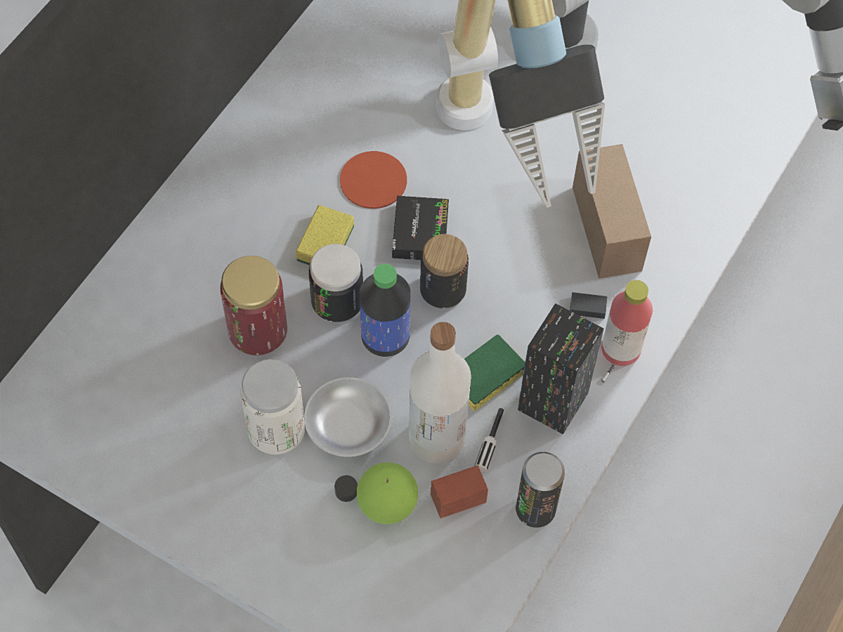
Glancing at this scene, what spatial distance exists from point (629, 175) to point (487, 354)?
32.8 cm

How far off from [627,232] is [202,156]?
640 millimetres

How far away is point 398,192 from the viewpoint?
93.52 inches

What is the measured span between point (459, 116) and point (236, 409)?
55.8 centimetres

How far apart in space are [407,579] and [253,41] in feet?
2.783

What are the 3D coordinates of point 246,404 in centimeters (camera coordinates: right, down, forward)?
(-22.3, 11.3, 207.6)

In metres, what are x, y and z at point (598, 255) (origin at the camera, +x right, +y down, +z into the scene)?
(0.249, -0.085, 2.289)

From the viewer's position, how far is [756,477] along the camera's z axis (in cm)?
287.3

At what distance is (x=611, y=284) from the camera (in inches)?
91.03

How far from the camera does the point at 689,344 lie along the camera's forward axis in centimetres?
299.7

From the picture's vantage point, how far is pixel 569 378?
205.8 cm

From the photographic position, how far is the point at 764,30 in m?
2.534

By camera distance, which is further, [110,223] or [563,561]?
[563,561]

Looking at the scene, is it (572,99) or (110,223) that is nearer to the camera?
(572,99)

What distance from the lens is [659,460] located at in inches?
113.60

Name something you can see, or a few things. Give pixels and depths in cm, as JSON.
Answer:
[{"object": "block", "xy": [459, 491], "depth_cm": 210.5}, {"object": "bottle", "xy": [385, 312], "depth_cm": 214.4}]

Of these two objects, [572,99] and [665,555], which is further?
[665,555]

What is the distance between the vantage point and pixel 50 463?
7.110 feet
